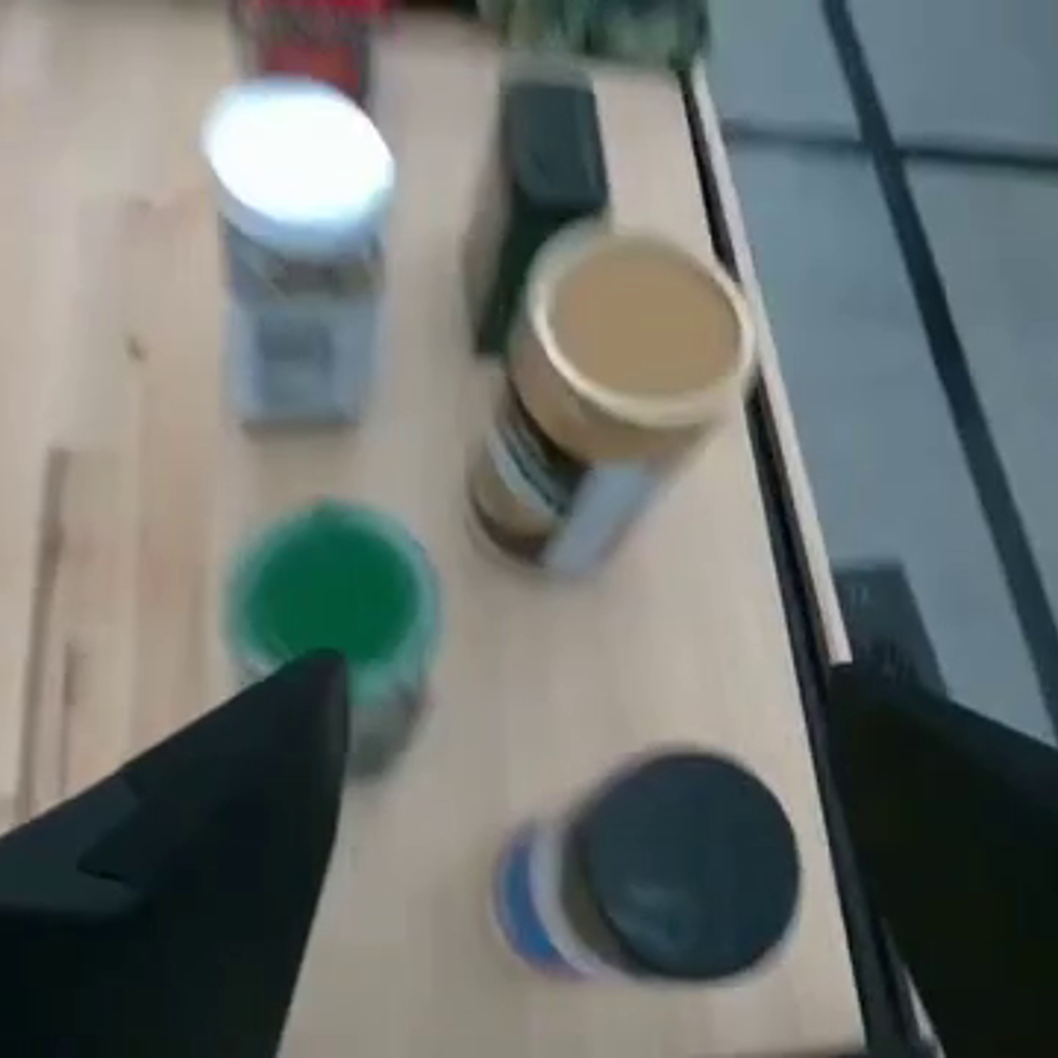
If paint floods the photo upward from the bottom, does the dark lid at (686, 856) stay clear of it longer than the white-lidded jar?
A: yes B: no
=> B
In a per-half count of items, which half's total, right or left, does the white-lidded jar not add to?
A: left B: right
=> B
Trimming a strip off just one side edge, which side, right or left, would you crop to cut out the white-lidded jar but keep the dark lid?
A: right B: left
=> B
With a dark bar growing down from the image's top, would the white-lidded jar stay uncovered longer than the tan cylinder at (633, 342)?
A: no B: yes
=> A
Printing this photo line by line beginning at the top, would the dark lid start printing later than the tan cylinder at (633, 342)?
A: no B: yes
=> B
